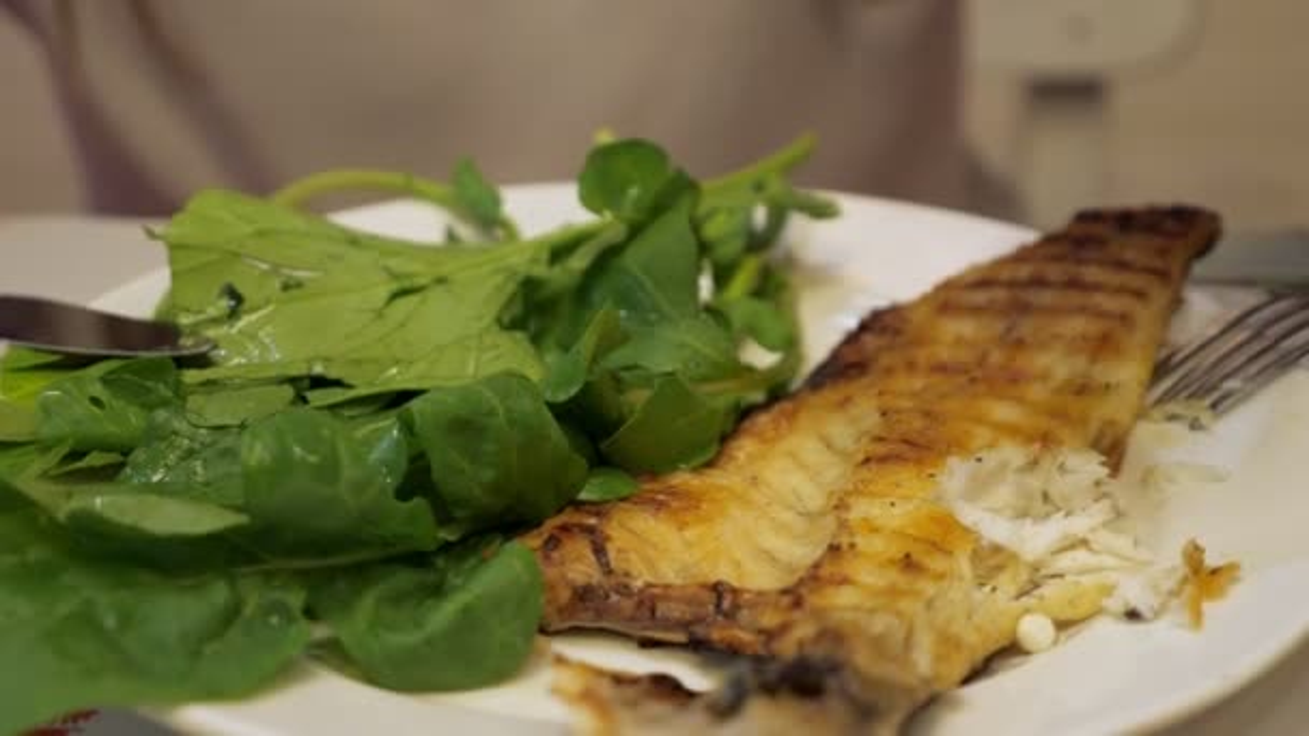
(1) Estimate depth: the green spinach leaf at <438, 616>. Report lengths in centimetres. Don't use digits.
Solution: Forty-one centimetres
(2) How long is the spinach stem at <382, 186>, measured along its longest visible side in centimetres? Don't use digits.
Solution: Six centimetres
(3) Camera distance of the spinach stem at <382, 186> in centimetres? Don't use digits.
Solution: Sixty centimetres
